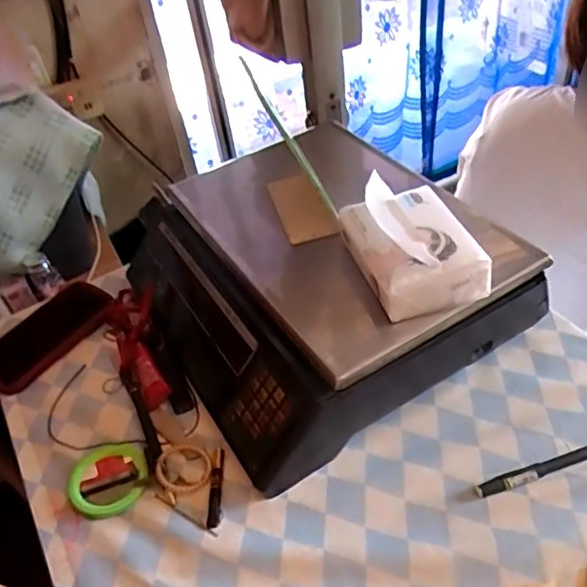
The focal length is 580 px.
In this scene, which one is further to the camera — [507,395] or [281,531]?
[507,395]

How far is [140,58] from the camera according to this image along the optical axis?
135.7cm

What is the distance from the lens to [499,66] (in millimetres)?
2185

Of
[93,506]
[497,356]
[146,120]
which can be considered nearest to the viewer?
[93,506]

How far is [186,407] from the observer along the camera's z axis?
57.3 cm

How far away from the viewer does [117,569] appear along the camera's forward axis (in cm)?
46.0

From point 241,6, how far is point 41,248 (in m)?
0.454

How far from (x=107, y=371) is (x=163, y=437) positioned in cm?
11.7

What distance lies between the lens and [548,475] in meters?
0.476

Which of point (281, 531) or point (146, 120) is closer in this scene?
point (281, 531)

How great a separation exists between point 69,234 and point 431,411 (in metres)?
0.700

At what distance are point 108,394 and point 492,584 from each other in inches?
15.68

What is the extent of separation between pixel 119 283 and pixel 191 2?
1.024 metres

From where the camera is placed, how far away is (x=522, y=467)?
0.483m

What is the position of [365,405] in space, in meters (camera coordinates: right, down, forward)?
(0.060, 0.094, 0.487)

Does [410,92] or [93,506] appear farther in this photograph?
[410,92]

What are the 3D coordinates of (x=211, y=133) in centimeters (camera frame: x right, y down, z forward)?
(-27.0, -52.5, 191.0)

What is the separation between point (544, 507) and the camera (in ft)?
1.506

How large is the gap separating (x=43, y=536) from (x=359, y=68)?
182.1cm

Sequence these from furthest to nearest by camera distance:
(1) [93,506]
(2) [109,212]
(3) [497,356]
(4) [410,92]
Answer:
(4) [410,92] > (2) [109,212] > (3) [497,356] > (1) [93,506]

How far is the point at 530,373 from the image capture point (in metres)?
0.557

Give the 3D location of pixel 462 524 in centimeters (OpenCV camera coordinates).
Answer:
(13.3, 18.2, 45.8)

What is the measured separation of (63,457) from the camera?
1.794 ft
